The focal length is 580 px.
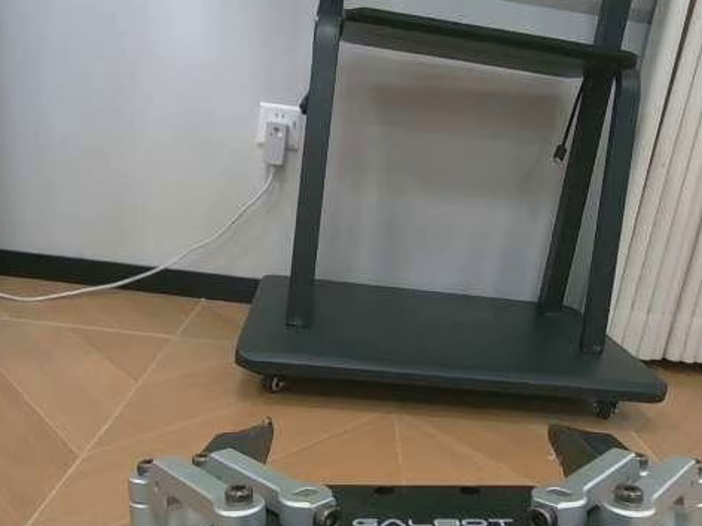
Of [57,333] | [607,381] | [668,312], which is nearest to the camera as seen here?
[607,381]

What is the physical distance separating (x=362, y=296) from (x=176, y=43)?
62.5 centimetres

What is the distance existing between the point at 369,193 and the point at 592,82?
493mm

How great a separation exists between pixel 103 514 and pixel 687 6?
1.221 meters

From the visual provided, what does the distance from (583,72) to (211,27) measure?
0.723m

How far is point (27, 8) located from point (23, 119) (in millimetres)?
212

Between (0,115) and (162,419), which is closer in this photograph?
(162,419)

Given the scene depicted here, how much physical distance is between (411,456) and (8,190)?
40.62 inches

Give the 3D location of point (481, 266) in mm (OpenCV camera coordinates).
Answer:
(295, 10, 1310)

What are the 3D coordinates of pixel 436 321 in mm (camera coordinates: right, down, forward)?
(163, 113, 1097)

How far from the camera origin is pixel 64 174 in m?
1.269

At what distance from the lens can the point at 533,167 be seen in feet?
4.125

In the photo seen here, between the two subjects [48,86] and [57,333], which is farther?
[48,86]

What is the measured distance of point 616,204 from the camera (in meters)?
0.996

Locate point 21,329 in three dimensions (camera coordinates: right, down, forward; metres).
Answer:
(-0.582, 0.119, 1.053)

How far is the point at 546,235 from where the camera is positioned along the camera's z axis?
129.3cm

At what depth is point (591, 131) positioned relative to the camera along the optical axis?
1.124 meters

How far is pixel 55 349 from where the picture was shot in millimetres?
989

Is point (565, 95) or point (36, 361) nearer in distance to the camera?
point (36, 361)

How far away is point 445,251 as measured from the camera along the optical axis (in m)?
1.302

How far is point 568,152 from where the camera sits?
1.217 m

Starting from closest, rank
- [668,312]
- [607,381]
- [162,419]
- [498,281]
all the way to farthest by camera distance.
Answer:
[162,419] → [607,381] → [668,312] → [498,281]

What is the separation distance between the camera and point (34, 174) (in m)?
1.269
